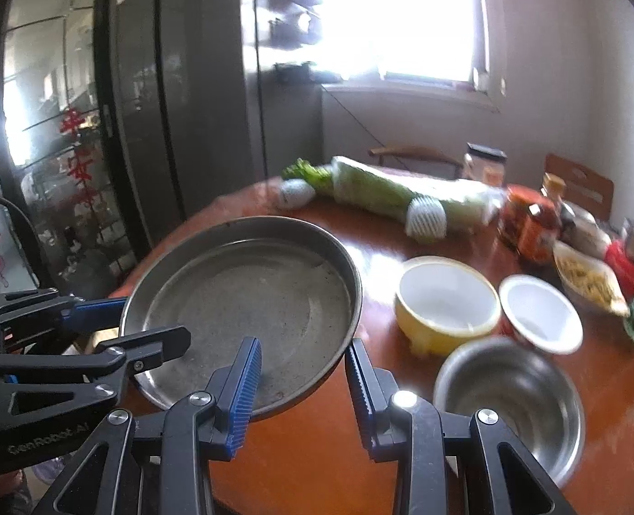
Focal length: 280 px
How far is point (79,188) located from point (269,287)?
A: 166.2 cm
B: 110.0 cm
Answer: A: 166.2 cm
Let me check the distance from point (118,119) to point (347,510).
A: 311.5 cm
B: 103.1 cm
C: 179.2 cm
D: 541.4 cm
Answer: C: 179.2 cm
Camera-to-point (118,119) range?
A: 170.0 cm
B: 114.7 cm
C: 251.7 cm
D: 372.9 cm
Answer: B: 114.7 cm
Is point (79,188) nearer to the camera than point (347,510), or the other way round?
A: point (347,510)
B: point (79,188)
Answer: A: point (347,510)
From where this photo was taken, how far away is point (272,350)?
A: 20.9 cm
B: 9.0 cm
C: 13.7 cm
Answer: C: 13.7 cm
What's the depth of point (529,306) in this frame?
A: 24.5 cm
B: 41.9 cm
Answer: A: 24.5 cm
